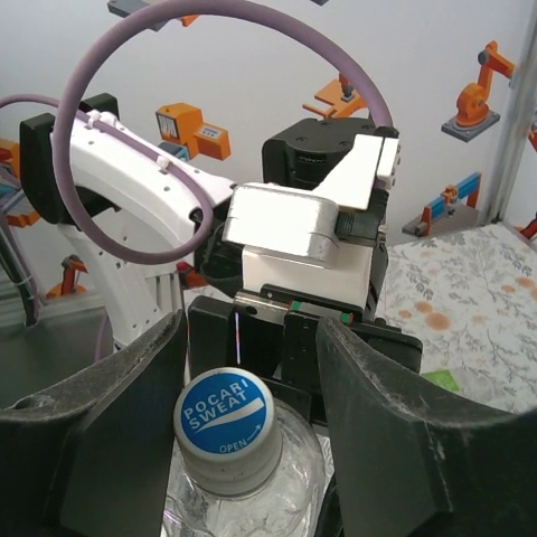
* **depth at the blue-topped cap near x=235, y=431:** 11.8cm
